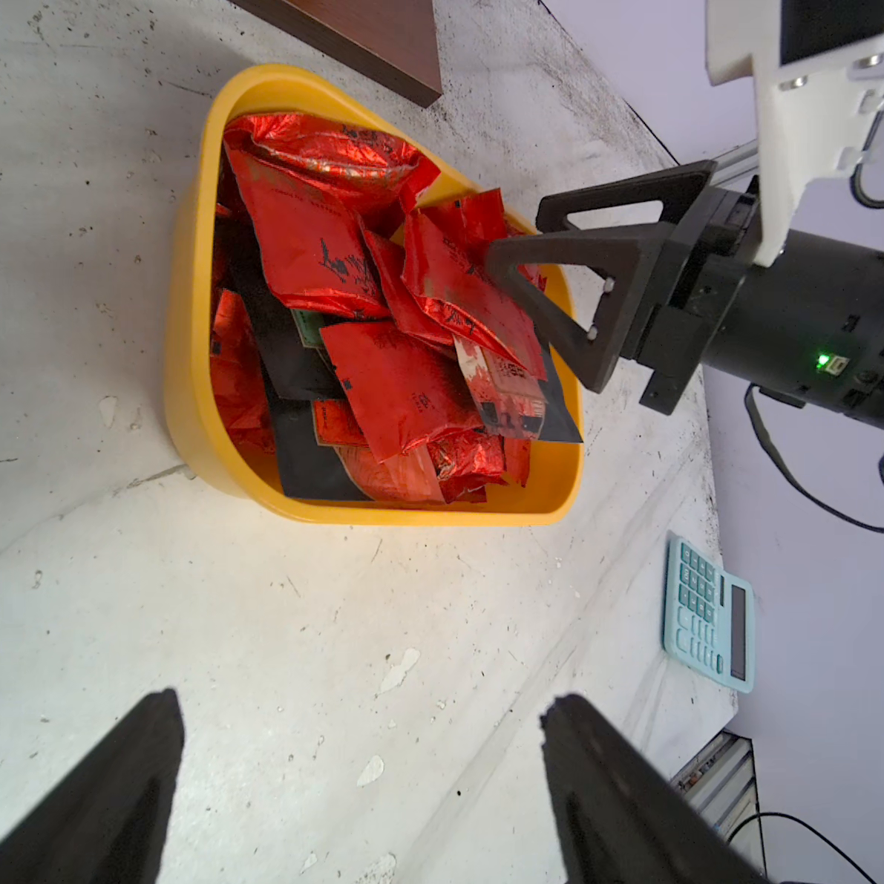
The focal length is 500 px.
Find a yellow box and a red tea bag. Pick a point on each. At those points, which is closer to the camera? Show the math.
Yellow box: pixel (271, 87), depth: about 18.5 cm
Red tea bag: pixel (404, 387), depth: about 20.6 cm
Compare the depths: 18.5 < 20.6
Answer: yellow box
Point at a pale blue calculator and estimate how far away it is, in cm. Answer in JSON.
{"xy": [706, 595], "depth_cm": 55.6}
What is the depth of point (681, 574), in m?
0.54
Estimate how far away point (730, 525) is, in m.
0.69
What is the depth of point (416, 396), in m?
0.21
